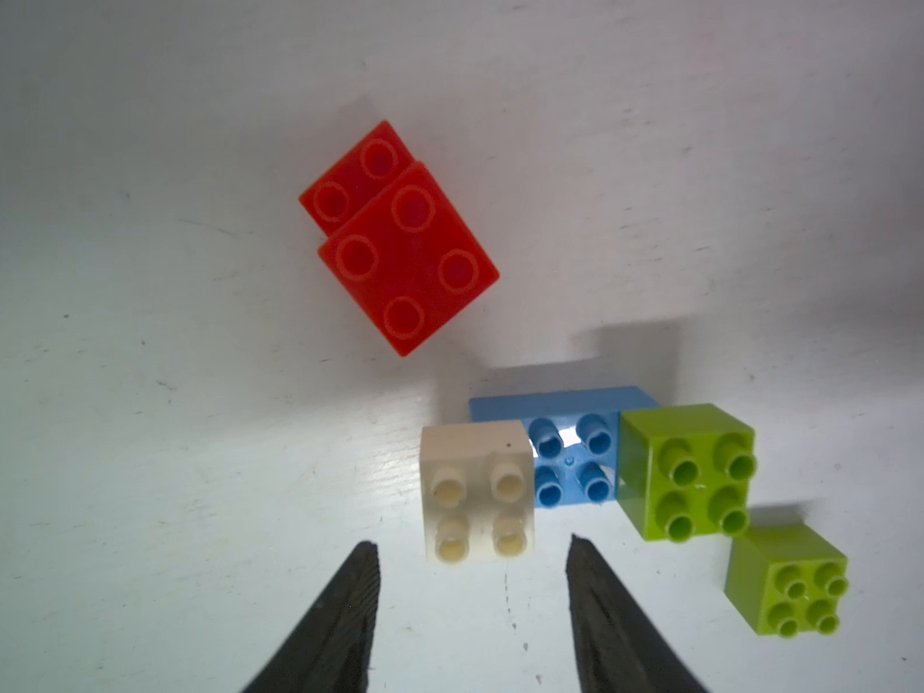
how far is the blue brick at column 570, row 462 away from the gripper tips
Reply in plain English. The separation between the fingertips and the blue brick at column 570, row 462 measures 4.8cm.
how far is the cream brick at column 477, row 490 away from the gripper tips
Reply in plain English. The separation between the fingertips and the cream brick at column 477, row 490 measures 1.6cm.
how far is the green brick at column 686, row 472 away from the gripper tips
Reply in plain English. The separation between the fingertips and the green brick at column 686, row 472 measures 6.4cm.
